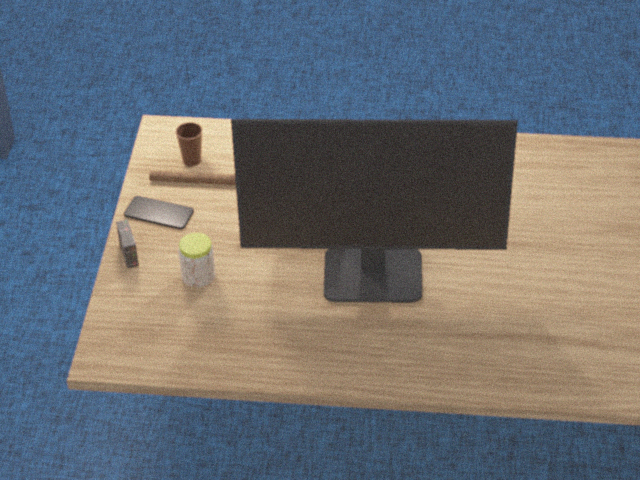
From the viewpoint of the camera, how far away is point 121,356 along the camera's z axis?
10.825ft

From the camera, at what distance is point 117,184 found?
4876 millimetres

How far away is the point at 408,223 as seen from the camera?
10.957ft

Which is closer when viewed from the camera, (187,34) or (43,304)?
(43,304)

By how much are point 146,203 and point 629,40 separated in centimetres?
236.3

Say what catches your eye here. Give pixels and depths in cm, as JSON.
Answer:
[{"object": "cup", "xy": [190, 142], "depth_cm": 368.0}, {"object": "phone", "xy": [159, 212], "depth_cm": 361.5}]

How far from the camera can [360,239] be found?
132.96 inches

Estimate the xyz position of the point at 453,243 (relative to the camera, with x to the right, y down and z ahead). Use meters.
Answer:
(0.293, 0.008, 3.377)

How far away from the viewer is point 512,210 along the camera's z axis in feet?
11.84

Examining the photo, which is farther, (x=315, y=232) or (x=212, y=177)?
(x=212, y=177)

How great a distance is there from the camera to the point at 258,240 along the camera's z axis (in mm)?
3388

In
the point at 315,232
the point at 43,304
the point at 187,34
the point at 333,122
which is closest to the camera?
the point at 333,122

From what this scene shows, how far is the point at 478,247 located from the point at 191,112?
1961 mm

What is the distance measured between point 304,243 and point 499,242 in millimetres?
427

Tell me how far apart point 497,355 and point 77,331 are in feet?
5.13

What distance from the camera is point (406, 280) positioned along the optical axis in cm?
343.4

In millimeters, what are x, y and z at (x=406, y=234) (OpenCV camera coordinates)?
(189, -12, 3362)

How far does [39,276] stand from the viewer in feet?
15.04
